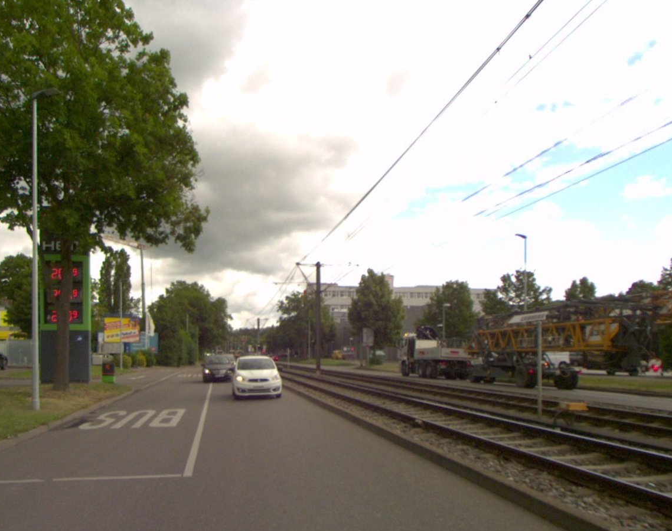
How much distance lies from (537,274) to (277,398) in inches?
1281

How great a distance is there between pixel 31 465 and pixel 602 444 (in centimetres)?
908

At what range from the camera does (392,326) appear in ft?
209

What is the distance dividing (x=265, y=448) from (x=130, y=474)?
8.35ft

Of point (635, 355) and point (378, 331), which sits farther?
point (378, 331)

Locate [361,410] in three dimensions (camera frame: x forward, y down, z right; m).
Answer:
(13.96, 3.83, 0.58)

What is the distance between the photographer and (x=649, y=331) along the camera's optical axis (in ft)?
67.0

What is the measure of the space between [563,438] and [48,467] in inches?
343

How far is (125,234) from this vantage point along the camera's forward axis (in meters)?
18.1

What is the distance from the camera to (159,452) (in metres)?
8.57

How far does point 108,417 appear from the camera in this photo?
13.6 m

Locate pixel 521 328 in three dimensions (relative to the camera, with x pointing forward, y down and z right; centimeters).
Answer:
(2664, 312, 841)

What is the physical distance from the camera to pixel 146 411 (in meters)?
15.1

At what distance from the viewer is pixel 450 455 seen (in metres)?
8.09

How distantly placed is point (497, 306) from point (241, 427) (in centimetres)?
3612

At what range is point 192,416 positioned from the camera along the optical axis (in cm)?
1386

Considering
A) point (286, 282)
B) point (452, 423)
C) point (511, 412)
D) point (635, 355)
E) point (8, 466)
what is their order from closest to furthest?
point (8, 466)
point (452, 423)
point (511, 412)
point (635, 355)
point (286, 282)

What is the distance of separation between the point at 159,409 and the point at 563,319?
17892mm

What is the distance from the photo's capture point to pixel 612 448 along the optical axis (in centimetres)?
857

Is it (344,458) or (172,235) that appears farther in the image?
(172,235)

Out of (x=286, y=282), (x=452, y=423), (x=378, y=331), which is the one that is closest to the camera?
(x=452, y=423)

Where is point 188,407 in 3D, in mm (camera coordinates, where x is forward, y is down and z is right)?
(16085, 4456, -4765)
